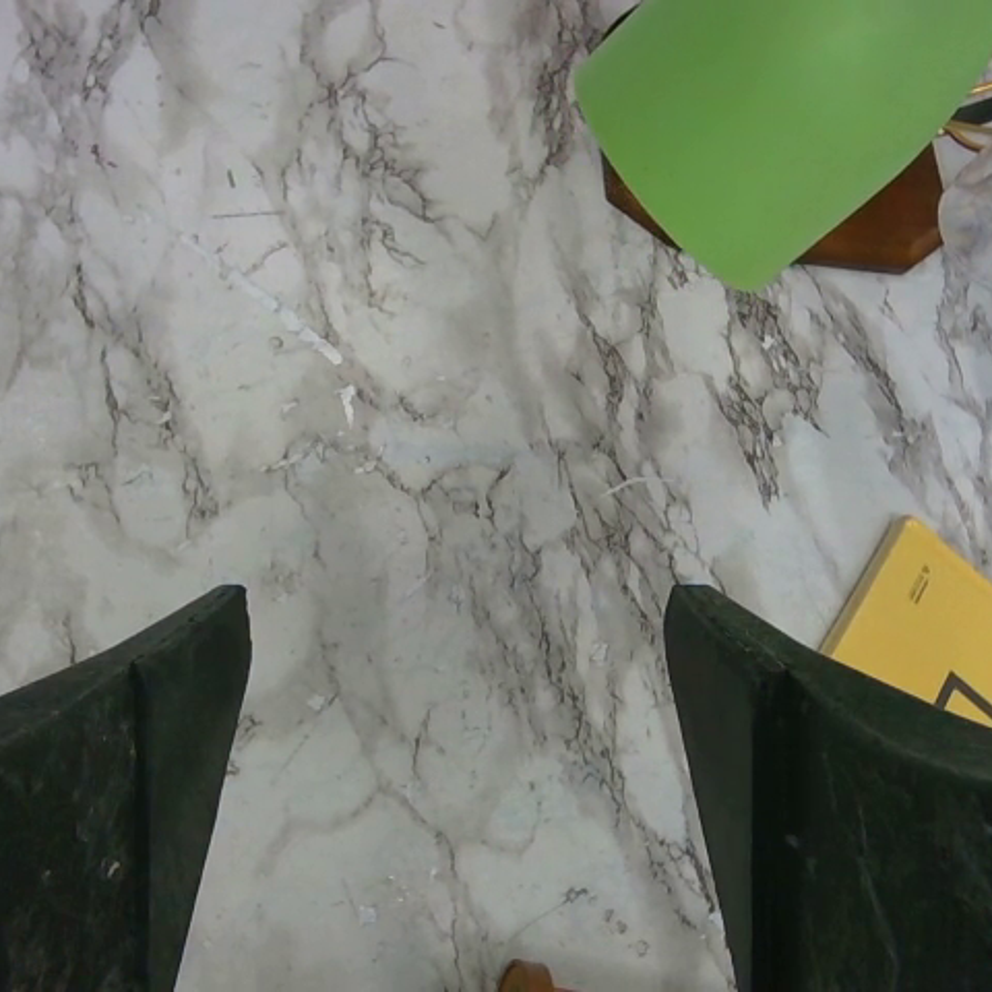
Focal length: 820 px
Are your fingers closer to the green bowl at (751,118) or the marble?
green bowl
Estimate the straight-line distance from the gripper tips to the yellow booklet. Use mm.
327
